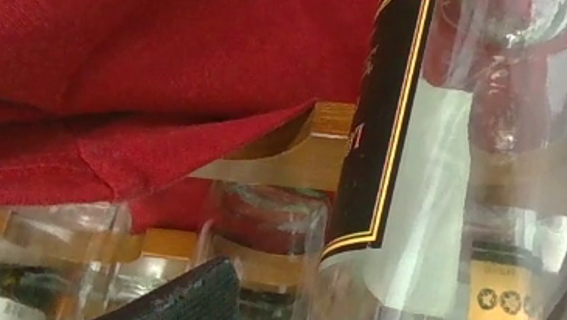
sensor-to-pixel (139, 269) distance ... 14 inches
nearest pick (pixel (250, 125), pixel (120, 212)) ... pixel (250, 125)
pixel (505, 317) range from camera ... 6 inches
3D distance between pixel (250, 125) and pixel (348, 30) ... 4 inches
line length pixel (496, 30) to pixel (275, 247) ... 7 inches
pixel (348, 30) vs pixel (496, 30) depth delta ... 6 inches
